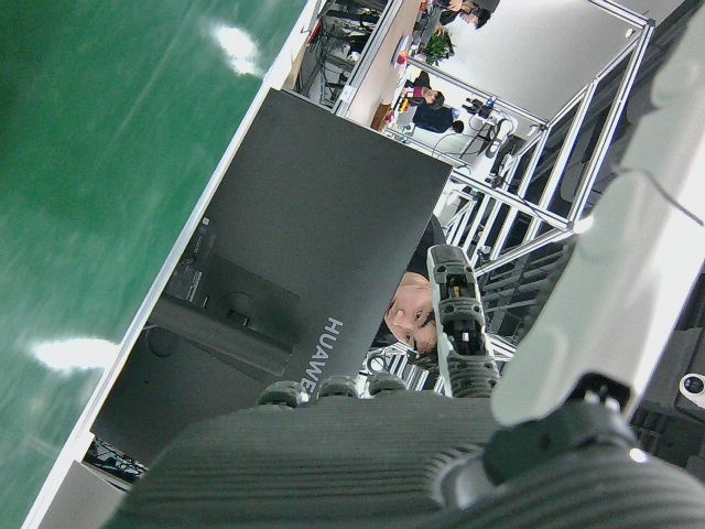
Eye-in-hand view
the surface at (268, 505) z distance from camera = 7 centimeters.
farther from viewpoint the surface at (529, 317) vs the surface at (152, 239) = The surface at (152, 239).
lens-to-surface at (611, 395) distance = 7 centimeters.
the surface at (30, 366) depth = 16 centimeters.
the surface at (152, 239) to the surface at (529, 317) straight line = 18 centimeters.
range to the surface at (269, 363) = 55 centimeters.
